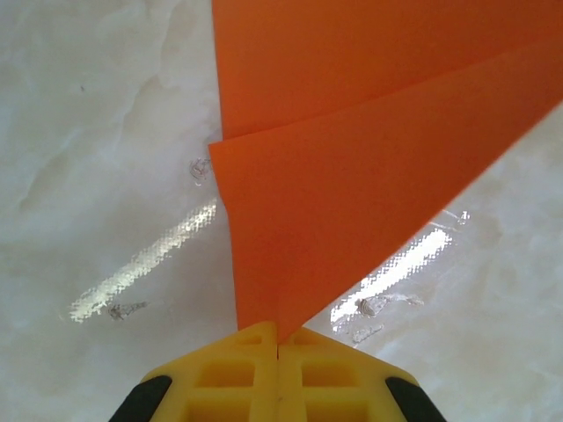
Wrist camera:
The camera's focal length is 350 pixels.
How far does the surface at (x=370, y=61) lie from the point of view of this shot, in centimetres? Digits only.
11.0
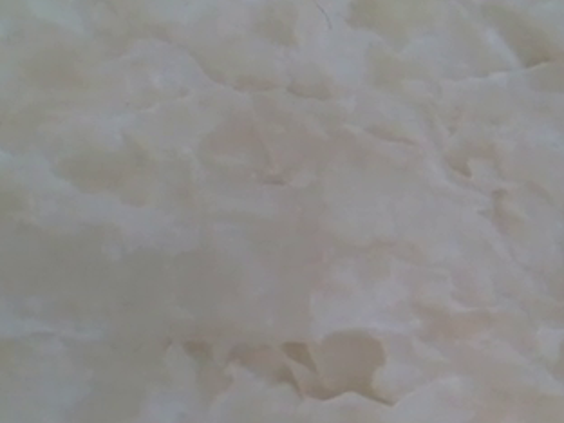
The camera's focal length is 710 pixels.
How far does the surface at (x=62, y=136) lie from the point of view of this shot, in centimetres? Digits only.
26.7
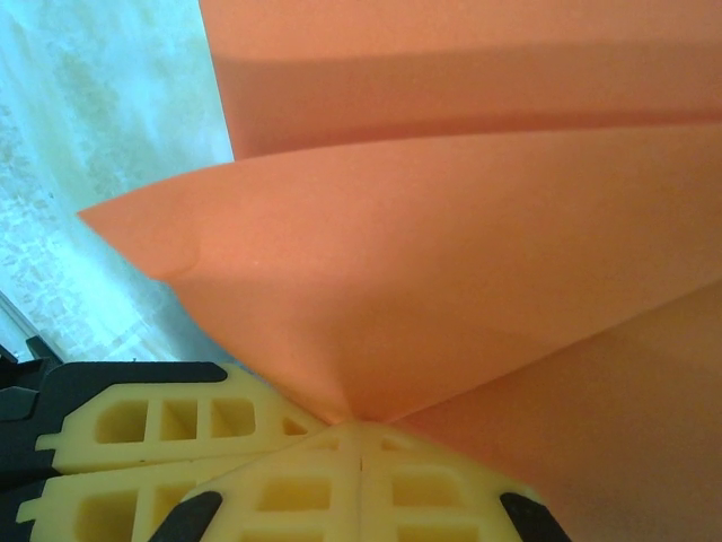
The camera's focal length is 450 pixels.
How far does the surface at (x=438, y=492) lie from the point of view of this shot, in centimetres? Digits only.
7.1
